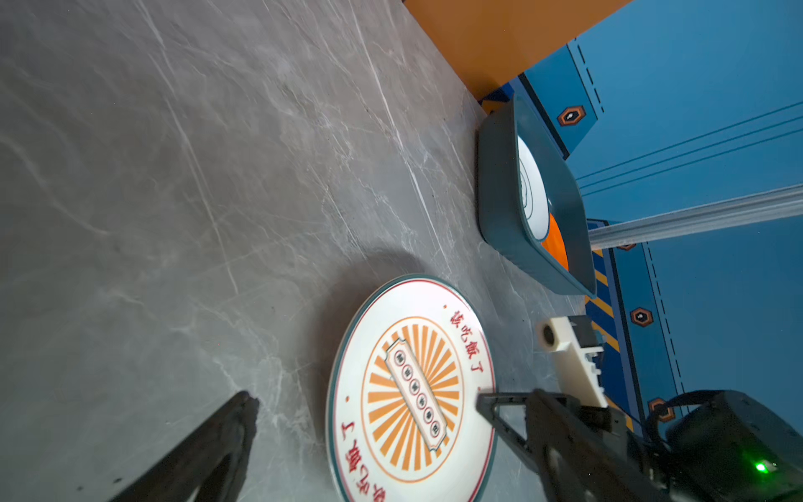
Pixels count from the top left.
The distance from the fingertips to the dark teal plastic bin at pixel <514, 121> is 40.7 centimeters.
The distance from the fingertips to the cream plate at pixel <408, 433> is 14.7 centimeters.
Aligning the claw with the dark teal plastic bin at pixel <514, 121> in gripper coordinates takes 17.8 centimeters right and 5.8 centimeters up.
